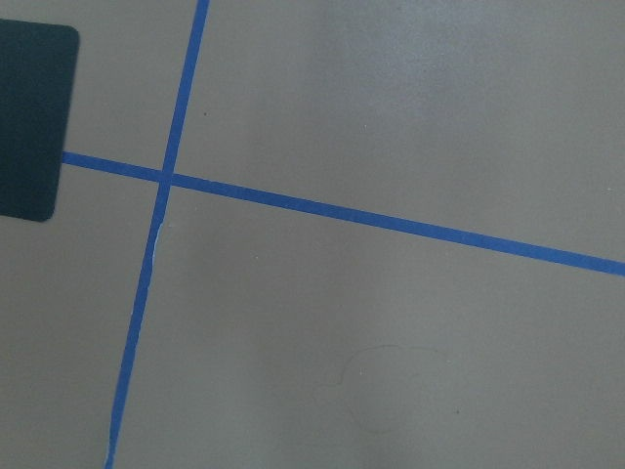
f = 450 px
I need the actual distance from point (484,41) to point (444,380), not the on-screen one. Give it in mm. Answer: approximately 262 mm
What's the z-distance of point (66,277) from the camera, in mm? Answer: approximately 375 mm
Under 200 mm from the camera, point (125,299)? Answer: no
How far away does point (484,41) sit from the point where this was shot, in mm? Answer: approximately 344 mm
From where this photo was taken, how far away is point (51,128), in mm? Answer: approximately 376 mm
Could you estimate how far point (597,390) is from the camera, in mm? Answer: approximately 338 mm
